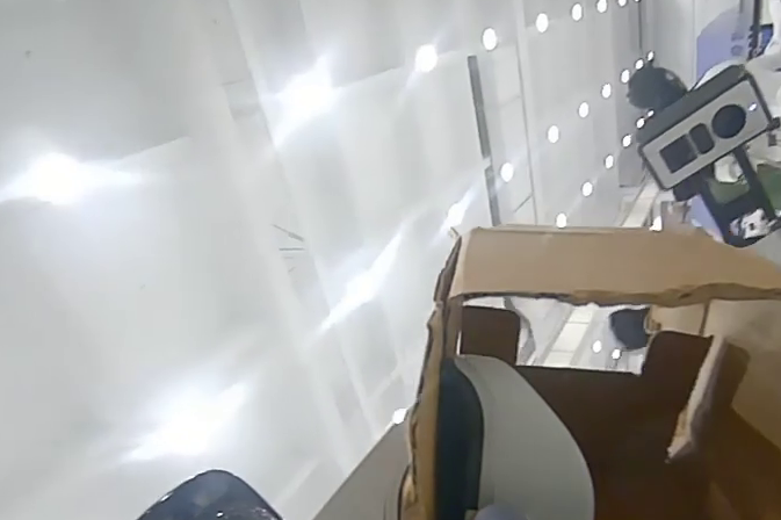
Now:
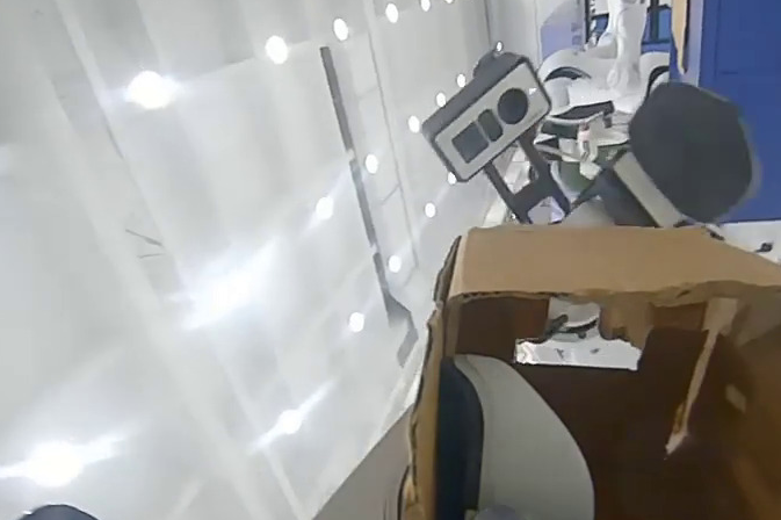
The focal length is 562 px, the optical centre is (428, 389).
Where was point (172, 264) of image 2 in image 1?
[311, 259]
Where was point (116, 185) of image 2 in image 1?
[267, 182]
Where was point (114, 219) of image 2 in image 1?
[262, 215]
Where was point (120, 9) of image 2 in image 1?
[286, 19]
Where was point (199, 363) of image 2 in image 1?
[323, 355]
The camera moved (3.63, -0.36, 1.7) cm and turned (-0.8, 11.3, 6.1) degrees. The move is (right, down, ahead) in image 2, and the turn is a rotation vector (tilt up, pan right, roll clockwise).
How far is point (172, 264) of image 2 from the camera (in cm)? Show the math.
Match in image 1: (311, 259)
Lens distortion: too large to triangulate
Depth ~ 387.4 cm
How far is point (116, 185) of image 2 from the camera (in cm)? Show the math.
Match in image 1: (267, 182)
Lens distortion: too large to triangulate
Depth ~ 353.7 cm
